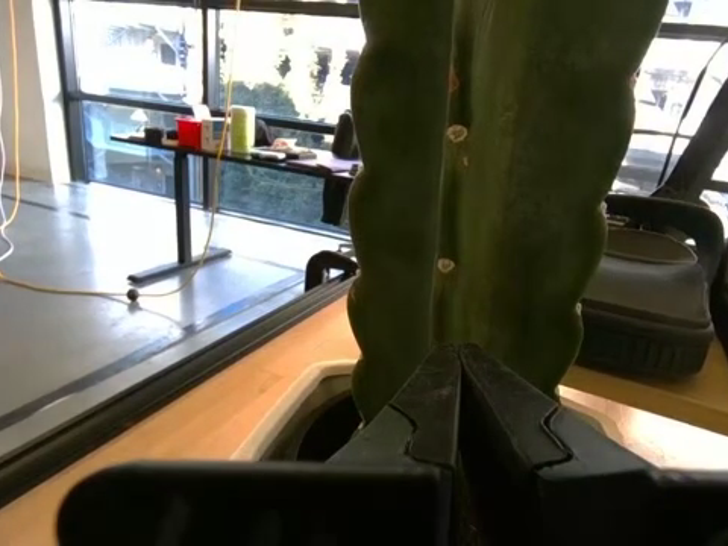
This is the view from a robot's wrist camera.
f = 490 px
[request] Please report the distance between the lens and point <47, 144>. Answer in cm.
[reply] 459.7 cm
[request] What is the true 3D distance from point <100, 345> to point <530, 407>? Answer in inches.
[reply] 96.8 in
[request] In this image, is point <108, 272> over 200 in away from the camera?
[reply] Nope
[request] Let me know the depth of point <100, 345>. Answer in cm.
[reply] 221.6 cm
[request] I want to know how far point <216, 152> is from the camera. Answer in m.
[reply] 2.432 m
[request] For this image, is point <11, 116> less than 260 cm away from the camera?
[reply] Nope
